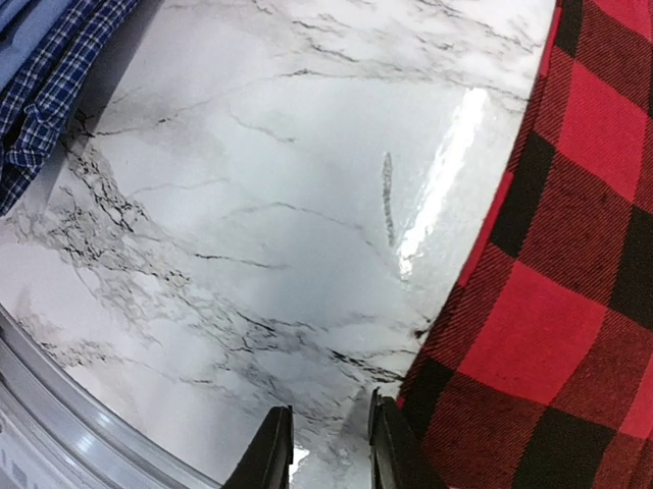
- Depth estimate for the checked cloth @ (51, 92), please. I need it in centimeters. Digits only. If it isn't there, say "null".
= 9.2
- Let me check the distance from the point at (530, 82) to the point at (258, 39). I need it in centimeters. Digits only.
= 9.7
- Along the viewing direction, how far away is the point at (72, 218)? I need it in centimeters. Digits only.
= 12.1
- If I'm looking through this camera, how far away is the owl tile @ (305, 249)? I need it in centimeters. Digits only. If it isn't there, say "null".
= null
